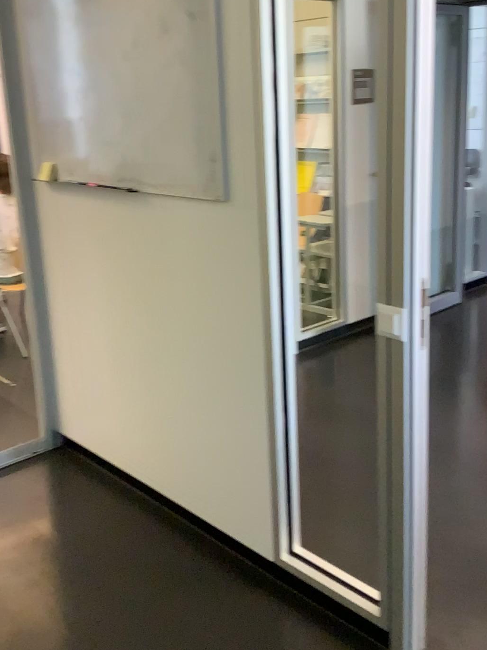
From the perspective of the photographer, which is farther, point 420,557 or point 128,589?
point 128,589

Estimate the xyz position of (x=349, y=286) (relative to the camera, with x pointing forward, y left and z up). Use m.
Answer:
(4.98, -0.70, 0.25)

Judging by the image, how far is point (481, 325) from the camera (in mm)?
5001

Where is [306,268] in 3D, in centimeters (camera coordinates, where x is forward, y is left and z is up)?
(481, -40, 36)

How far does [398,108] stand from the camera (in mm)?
1757

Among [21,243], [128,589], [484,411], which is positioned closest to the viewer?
[128,589]

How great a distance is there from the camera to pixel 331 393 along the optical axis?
401 centimetres

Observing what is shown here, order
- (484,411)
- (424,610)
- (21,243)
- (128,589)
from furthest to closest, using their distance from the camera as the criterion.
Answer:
(484,411)
(21,243)
(128,589)
(424,610)

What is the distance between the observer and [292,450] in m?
2.54

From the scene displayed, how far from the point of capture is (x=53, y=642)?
2377mm

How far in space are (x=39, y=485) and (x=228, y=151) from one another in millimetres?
1793

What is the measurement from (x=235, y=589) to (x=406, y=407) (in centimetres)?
99

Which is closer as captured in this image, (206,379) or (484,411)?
(206,379)

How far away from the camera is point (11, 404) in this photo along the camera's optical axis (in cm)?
408

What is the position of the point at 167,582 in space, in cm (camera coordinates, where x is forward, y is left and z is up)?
(265, 26, -87)

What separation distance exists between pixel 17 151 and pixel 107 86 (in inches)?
29.7

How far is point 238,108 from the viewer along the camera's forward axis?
7.16 ft

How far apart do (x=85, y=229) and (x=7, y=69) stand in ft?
2.59

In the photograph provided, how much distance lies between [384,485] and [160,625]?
0.87 m

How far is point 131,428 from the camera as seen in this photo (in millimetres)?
3119

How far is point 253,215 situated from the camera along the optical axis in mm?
2271

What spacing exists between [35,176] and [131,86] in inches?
34.0
